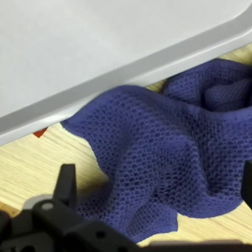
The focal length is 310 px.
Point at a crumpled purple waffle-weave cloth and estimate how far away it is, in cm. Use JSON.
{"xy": [166, 147], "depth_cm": 25.6}
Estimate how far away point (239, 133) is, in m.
0.24
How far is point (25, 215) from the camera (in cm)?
11.5
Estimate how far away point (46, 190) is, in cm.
33.0
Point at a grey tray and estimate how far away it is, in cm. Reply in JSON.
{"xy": [98, 85], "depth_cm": 26.8}
